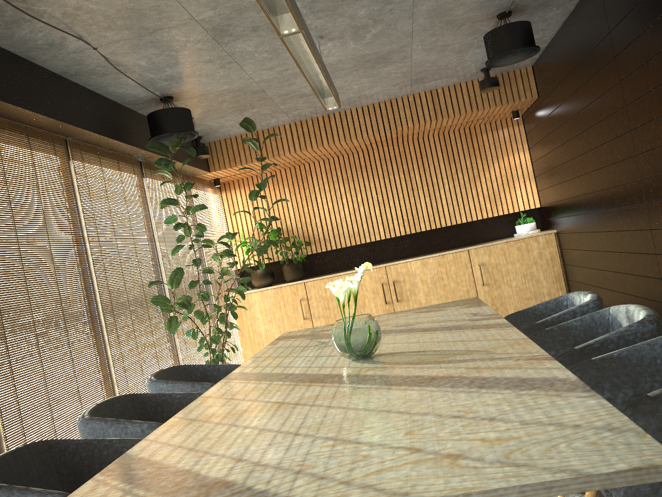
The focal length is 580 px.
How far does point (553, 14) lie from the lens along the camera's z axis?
19.3ft

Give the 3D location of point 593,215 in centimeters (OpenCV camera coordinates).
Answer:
(294, -37, 650)

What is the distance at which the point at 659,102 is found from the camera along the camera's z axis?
14.6 feet

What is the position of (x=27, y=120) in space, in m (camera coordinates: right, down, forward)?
(-2.38, -1.01, 4.55)

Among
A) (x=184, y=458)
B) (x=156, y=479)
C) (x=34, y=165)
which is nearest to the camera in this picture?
(x=156, y=479)

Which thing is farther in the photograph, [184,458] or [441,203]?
[441,203]

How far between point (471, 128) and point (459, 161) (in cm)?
55

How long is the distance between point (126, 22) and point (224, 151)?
13.5 ft

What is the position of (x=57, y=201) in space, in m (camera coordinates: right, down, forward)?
(-2.31, -0.40, 4.89)

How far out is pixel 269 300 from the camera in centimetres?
878

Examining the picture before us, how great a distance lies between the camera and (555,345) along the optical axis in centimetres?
352

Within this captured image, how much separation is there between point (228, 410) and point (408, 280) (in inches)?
235

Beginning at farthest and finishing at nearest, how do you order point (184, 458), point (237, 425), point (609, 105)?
1. point (609, 105)
2. point (237, 425)
3. point (184, 458)

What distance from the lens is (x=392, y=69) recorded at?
6617 millimetres

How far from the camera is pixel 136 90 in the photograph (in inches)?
221

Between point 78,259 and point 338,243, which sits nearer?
point 78,259

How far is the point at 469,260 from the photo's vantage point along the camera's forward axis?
840 cm

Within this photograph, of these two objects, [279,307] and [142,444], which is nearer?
[142,444]

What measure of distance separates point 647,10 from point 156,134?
4431 mm

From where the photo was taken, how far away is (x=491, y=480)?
144 centimetres

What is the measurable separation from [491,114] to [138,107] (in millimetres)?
4866

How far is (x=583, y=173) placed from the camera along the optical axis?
6565 millimetres

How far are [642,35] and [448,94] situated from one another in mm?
3511
